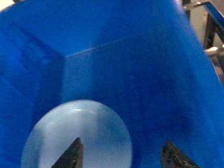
Q1. distance the crate seen at column 104, row 50 and the pale round tray seen at column 95, row 150
Options: 426 mm | 733 mm | 247 mm
A1. 247 mm

Q2. I want to know how far the spot at column 11, row 114 is from the camera.
Options: 194 mm | 738 mm | 378 mm | 99 mm
A2. 378 mm

Q3. Say which is nearer to the lens: the crate seen at column 104, row 50 or the pale round tray seen at column 95, row 150.
Options: the crate | the pale round tray
A3. the pale round tray

Q4. The spot at column 140, row 63 is how far from the spot at column 142, row 62, in mm?
A4. 5 mm

Q5. how far is the spot at column 56, row 139 from the spot at column 18, row 155 in real life
Options: 78 mm | 30 mm | 49 mm | 127 mm
A5. 78 mm

Q6. What depth does the camera see the spot at column 140, row 63 at?
Options: 277 mm | 428 mm | 663 mm
A6. 428 mm

Q7. How far is it from the spot at column 11, row 114 over to the spot at column 15, row 159?
Options: 87 mm | 133 mm
A7. 87 mm

